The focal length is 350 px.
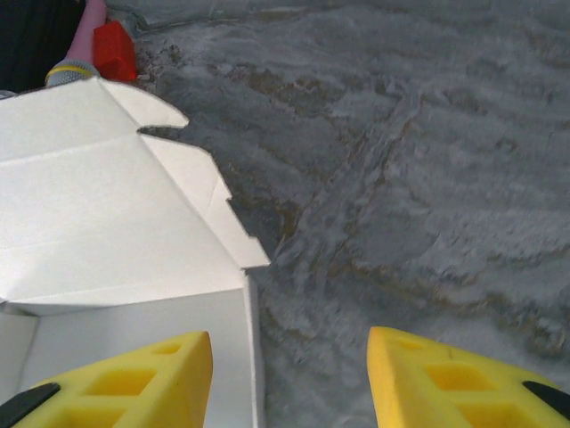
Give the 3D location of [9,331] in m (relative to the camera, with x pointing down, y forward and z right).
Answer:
(0.092, 0.272, -0.219)

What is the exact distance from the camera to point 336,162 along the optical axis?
28.9 centimetres

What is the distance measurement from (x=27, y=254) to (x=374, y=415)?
0.769 feet

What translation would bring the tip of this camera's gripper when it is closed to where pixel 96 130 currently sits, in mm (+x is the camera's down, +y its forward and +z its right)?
(-67, 38, -73)

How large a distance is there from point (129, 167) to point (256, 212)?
5.63 inches

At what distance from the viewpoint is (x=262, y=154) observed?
30.7 cm

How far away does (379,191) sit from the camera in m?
0.272

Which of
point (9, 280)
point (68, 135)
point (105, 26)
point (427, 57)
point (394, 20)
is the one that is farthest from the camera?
point (105, 26)

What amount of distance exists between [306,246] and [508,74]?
22.4 cm

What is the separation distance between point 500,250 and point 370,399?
0.440 ft

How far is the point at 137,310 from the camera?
27.3 centimetres

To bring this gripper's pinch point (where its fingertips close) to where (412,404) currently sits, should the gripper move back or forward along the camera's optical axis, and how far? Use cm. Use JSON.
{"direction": "back", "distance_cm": 3.0}

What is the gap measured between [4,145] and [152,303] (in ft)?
0.556

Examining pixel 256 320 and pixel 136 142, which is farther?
pixel 256 320

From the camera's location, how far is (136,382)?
73 mm

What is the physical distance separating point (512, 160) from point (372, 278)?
141 mm

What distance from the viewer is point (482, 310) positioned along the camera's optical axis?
0.226 meters

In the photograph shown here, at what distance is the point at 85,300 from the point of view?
26.6 centimetres

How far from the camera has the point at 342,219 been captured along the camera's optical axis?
0.883ft

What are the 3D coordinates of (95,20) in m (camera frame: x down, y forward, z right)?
(-0.222, 0.395, -0.218)

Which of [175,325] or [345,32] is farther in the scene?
[345,32]

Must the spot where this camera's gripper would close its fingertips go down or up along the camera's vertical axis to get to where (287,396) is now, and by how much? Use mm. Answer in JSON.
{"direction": "down", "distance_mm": 85}

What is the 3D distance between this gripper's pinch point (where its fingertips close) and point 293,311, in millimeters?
160

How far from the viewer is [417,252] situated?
0.815 ft

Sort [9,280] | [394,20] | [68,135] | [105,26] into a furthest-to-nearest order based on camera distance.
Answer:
[105,26], [394,20], [9,280], [68,135]

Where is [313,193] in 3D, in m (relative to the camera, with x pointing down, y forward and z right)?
(-0.017, 0.282, 0.022)

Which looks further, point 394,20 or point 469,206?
point 394,20
